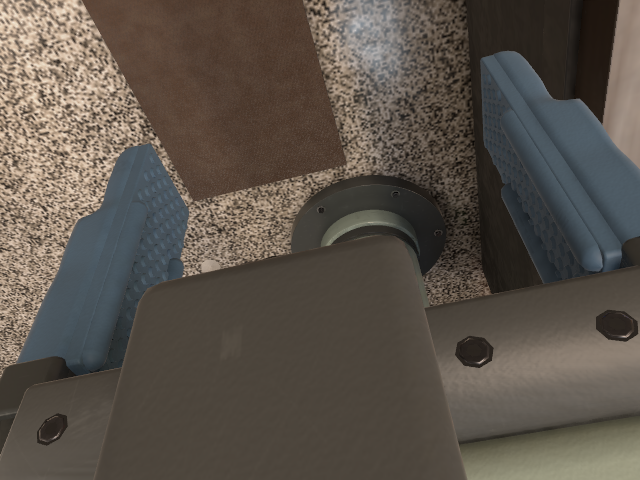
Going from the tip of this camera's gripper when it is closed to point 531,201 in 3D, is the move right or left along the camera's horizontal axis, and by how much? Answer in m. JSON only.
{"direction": "right", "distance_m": 0.048}

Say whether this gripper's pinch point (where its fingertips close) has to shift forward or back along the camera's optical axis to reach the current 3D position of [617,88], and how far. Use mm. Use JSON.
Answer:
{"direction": "forward", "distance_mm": 283}

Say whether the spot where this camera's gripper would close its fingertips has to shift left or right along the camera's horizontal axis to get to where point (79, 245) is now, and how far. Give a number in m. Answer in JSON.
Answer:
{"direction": "left", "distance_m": 0.057}

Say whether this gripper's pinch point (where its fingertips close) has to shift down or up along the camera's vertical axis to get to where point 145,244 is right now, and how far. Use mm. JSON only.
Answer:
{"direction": "down", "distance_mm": 30}

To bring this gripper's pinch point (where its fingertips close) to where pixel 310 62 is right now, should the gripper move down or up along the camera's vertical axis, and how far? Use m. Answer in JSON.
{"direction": "up", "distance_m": 0.387}

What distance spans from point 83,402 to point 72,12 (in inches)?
50.59

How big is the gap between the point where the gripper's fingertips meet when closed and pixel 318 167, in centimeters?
128.8

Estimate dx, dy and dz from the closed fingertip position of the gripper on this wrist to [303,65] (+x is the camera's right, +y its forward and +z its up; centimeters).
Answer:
(-3.9, 107.3, 38.1)

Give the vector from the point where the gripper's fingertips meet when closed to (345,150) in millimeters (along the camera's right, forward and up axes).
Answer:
(69, 1267, 214)

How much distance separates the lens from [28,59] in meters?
1.206

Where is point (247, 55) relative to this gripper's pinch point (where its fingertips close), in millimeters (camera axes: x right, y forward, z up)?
(-167, 1049, 396)

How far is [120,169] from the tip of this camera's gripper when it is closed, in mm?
57

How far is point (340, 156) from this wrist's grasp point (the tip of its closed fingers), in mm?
1272

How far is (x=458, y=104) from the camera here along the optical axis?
1343mm

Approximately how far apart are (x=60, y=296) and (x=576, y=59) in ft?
1.659

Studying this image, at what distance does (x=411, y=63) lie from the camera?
1259 millimetres

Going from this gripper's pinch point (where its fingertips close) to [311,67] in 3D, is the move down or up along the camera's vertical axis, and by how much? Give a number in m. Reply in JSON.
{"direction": "up", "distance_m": 0.378}

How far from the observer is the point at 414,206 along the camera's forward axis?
4.963 feet

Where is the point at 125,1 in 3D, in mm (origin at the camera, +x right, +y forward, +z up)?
(-413, 1110, 507)

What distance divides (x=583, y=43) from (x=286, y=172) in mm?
1029
